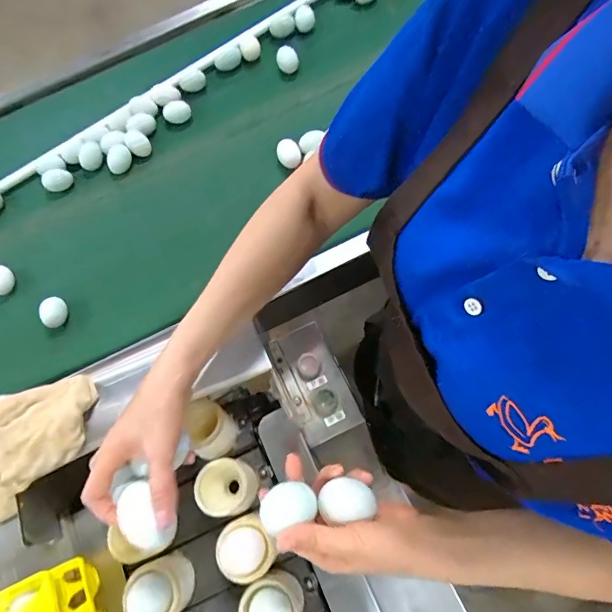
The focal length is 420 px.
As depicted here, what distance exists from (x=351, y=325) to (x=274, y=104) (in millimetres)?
892

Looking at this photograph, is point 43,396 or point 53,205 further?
point 53,205

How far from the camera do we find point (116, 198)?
2.789 ft

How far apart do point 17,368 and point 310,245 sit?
1.975ft

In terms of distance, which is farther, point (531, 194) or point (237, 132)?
point (237, 132)

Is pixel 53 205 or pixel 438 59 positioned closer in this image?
pixel 438 59

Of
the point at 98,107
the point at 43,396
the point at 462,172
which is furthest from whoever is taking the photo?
the point at 98,107

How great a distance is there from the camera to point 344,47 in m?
0.910

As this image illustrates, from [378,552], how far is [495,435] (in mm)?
164

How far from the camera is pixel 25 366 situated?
0.730 m

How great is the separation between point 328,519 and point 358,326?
121.3 centimetres

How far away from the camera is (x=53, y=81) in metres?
0.966

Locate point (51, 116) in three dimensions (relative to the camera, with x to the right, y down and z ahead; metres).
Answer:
(-0.627, -0.466, 1.031)

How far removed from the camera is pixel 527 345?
21.9cm

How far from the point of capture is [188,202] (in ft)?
2.760

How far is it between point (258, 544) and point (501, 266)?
385 mm

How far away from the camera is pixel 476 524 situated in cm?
36.2

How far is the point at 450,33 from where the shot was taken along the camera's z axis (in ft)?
0.801

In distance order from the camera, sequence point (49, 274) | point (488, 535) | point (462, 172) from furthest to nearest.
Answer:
point (49, 274) > point (488, 535) > point (462, 172)

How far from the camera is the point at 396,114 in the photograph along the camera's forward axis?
30.0cm

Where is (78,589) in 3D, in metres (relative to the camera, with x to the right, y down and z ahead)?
(-0.248, 0.308, 0.456)

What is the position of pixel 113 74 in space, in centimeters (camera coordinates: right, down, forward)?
(-46.0, -55.2, 100.1)

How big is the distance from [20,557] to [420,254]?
1.959 ft
